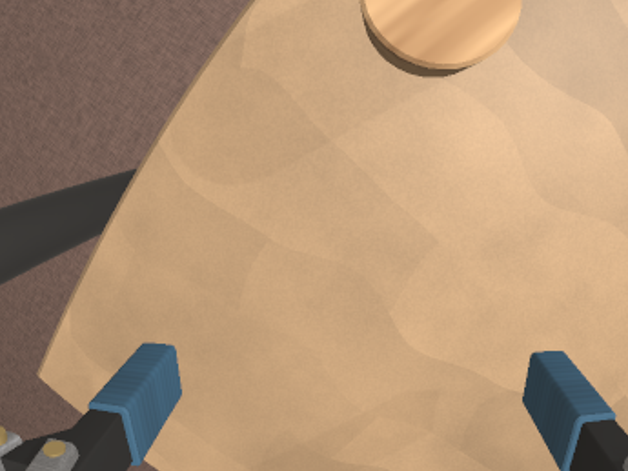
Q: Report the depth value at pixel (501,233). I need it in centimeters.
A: It's 12.6cm away.
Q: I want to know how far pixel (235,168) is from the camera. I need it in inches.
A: It's roughly 5.2in from the lens.
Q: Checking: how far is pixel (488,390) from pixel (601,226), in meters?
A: approx 0.061m
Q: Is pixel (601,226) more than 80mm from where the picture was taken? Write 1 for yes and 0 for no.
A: 1
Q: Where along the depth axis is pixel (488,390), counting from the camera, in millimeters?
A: Pixel (488,390) sits about 138mm away.
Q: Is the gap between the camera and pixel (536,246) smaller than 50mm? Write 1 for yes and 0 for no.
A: 0
